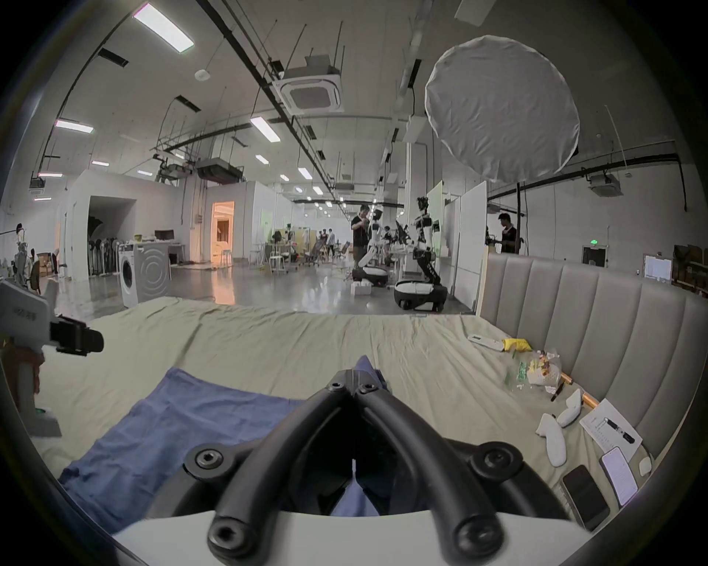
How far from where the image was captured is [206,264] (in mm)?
5796

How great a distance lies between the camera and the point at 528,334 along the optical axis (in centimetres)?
60.2

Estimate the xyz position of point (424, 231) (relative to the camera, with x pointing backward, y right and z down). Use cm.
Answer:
(-251.2, 89.8, -65.8)

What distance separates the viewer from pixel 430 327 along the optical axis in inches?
33.91

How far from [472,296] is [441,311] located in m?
0.489

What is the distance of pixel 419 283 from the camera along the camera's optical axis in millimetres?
2710

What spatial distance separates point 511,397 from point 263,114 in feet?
20.012

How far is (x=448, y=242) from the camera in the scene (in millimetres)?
3635

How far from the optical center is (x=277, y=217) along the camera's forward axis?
7247mm

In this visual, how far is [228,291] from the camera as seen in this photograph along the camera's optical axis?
3.399 metres

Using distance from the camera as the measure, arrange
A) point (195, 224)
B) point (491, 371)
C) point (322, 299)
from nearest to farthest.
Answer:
point (491, 371) → point (322, 299) → point (195, 224)

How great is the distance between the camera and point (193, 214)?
570.5 centimetres

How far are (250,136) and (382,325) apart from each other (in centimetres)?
769.7

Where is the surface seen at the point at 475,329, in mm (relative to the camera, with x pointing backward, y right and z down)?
(-813, 536, 204)

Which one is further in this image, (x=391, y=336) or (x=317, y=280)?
(x=317, y=280)

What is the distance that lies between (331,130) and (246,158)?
10.578ft

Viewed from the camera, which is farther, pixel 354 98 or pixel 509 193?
pixel 509 193

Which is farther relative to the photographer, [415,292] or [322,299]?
[322,299]

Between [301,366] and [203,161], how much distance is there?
758.9 centimetres

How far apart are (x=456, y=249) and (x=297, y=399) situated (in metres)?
3.520

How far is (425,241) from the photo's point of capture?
8.278 ft

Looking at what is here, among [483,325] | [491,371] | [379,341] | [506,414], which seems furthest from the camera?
[483,325]

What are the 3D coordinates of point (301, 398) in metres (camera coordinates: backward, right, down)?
(-0.411, -0.116, 0.255)
